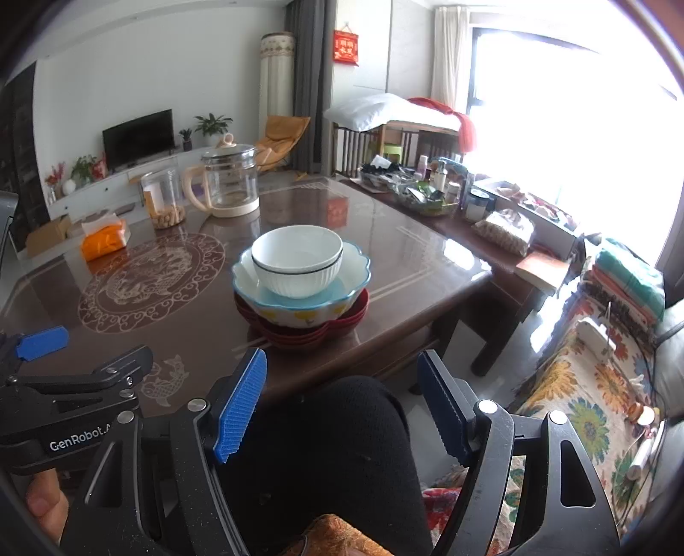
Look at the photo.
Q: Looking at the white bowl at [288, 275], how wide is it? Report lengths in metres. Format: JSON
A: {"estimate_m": 0.100}
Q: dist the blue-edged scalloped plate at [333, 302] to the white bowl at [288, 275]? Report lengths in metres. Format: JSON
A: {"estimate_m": 0.056}
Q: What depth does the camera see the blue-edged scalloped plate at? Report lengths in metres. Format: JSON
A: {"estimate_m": 0.276}
